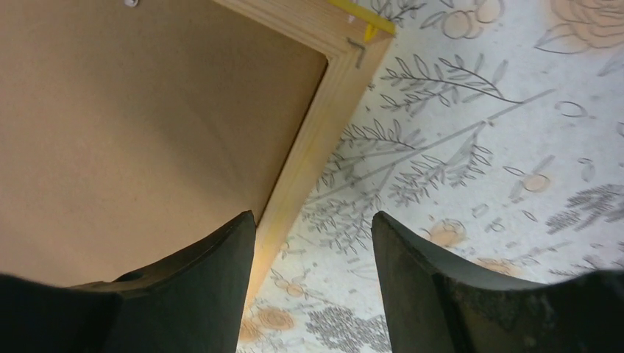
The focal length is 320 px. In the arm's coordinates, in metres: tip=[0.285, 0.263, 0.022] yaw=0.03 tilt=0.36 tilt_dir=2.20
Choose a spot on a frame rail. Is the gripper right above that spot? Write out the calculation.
Frame rail: at (317, 140)
Going straight down, the gripper lands at: (320, 197)
Gap right in the image ≈ 0.000 m
Gap up in the image ≈ 0.034 m
Image right, in the arm's axes = (cos(yaw), sin(yaw)) = (cos(0.03), sin(0.03)) = (1.000, 0.030)
Image up, in the arm's axes = (-sin(yaw), cos(yaw)) = (-0.030, 1.000)
Move = gap right · image right + gap up · image up = 0.000 · (1.000, 0.030) + 0.034 · (-0.030, 1.000) = (-0.001, 0.034) m
Goal = tip + move = (0.285, 0.263) + (-0.001, 0.034) = (0.284, 0.297) m
Length of the move = √((-0.001)² + 0.034²) = 0.034 m
Lined up (within 0.02 m)? 0.034 ≥ 0.02, so no
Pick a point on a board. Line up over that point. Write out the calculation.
Board: at (146, 132)
Going straight down, the gripper lands at: (320, 197)
Gap right in the image ≈ -0.083 m
Gap up in the image ≈ 0.034 m
Image right, in the arm's axes = (cos(yaw), sin(yaw)) = (cos(0.03), sin(0.03)) = (1.000, 0.030)
Image up, in the arm's axes = (-sin(yaw), cos(yaw)) = (-0.030, 1.000)
Move = gap right · image right + gap up · image up = -0.083 · (1.000, 0.030) + 0.034 · (-0.030, 1.000) = (-0.084, 0.032) m
Goal = tip + move = (0.285, 0.263) + (-0.084, 0.032) = (0.201, 0.295) m
Length of the move = √((-0.084)² + 0.032²) = 0.090 m
Lined up before moving (within 0.02 m)? 0.090 ≥ 0.02, so no
